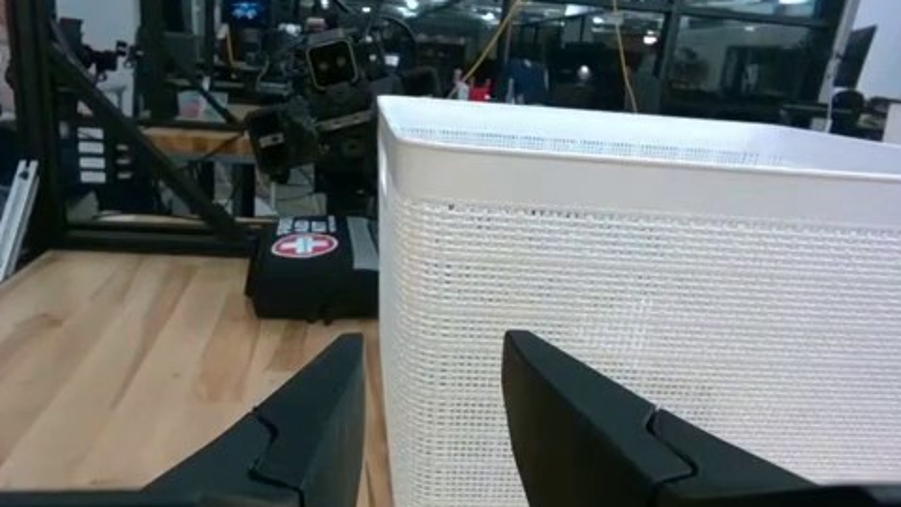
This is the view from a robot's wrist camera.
To get my fingers lined up with the basket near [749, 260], which way and how far do I move sideways? Round it. Tell me briefly.
My estimate is 13 centimeters to the right.

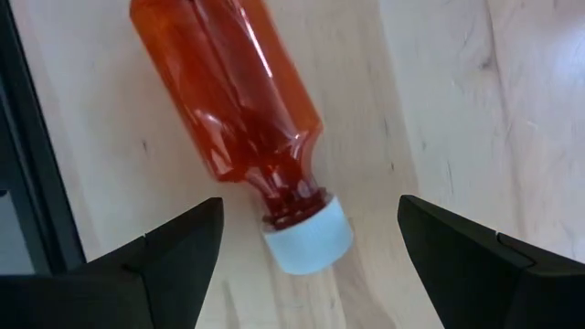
To get my fingers lined up with the red bottle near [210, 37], which way and how far do I move sideways? Round it. Tell me briefly.
My estimate is 3 centimeters to the left.

